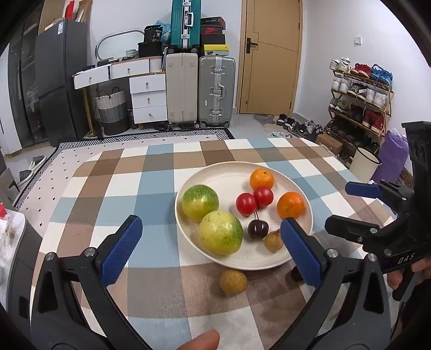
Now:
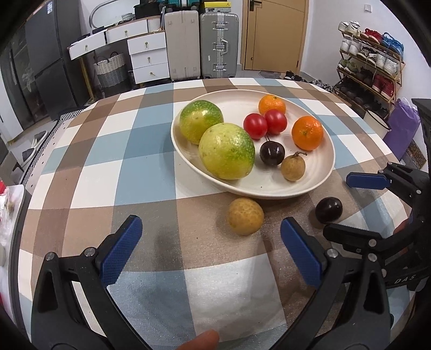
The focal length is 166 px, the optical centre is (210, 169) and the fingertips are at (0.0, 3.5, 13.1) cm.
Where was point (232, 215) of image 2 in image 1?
[223, 283]
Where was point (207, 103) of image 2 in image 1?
[206, 190]
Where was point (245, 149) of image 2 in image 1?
[235, 236]
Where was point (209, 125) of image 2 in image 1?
[207, 210]
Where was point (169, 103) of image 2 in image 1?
[170, 170]
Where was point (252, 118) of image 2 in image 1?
[243, 198]
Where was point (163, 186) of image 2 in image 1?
[169, 256]
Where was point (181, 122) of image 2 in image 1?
[184, 204]
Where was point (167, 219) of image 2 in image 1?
[172, 282]
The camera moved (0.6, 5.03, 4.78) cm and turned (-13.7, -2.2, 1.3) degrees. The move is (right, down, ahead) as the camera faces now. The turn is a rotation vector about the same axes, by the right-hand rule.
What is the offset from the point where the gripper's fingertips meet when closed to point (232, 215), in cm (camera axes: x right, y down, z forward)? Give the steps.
Same point in image 1: (223, 283)
Lens distortion: too large to triangulate
Estimated depth: about 13.2 cm
Right of the camera: about 1.8 cm
Down from the camera: about 3.8 cm
Offset = (right, down, depth) - fingertips = (1.8, 3.8, 13.2) - (0.0, 3.5, 13.1) = (1.8, 0.3, 0.1) cm
Between the fingers? yes
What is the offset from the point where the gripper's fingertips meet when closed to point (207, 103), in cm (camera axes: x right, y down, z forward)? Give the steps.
Same point in image 1: (206, 190)
Lens distortion: too large to triangulate
Estimated depth: about 18.2 cm
Right of the camera: about -0.4 cm
Down from the camera: about -7.6 cm
Offset = (right, down, depth) - fingertips = (-0.4, -7.6, 18.2) - (0.0, 3.5, 13.1) = (-0.4, -11.1, 5.1) cm
Between the fingers? no
